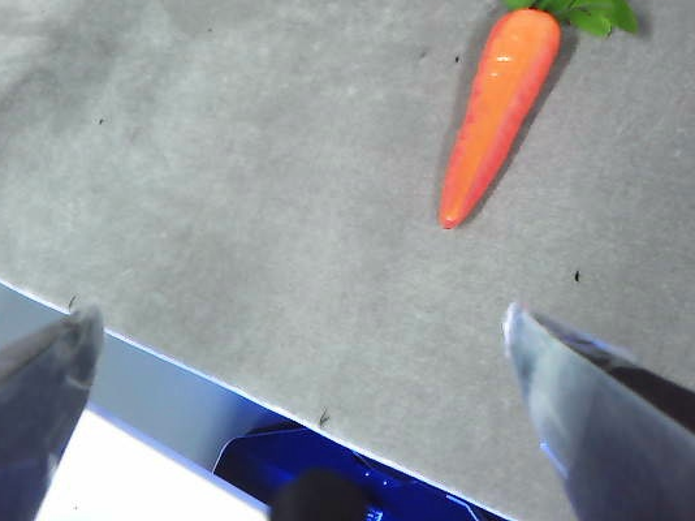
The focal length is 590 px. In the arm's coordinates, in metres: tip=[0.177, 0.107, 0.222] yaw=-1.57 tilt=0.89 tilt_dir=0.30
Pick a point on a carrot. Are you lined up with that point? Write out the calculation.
Carrot: at (523, 42)
Where the gripper would land if lowered straight down: (442, 429)
Gap right in the image ~ 0.073 m
Gap up in the image ~ 0.206 m
Image right, in the arm's axes = (cos(yaw), sin(yaw)) = (cos(-1.57), sin(-1.57)) = (0.001, -1.000)
Image up, in the arm's axes = (-sin(yaw), cos(yaw)) = (1.000, 0.001)
Move = gap right * image right + gap up * image up = 0.073 * (0.001, -1.000) + 0.206 * (1.000, 0.001) = (0.206, -0.073) m
New position = tip + move = (0.177, 0.107) + (0.206, -0.073) = (0.383, 0.034) m
Length of the move = sqrt(0.206**2 + (-0.073)**2) = 0.219 m
Lined up (within 0.02 m)? 0.219 >= 0.02, so no
